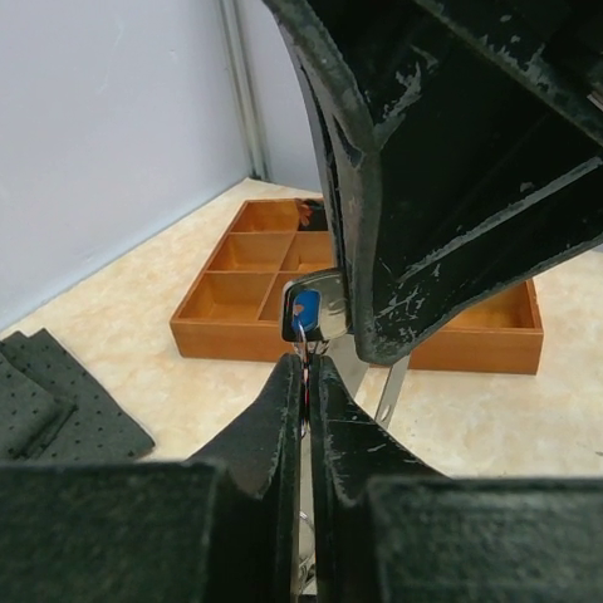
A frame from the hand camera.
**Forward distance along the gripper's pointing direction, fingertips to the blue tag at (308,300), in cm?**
0.5 cm

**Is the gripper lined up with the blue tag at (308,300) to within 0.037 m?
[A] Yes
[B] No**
A

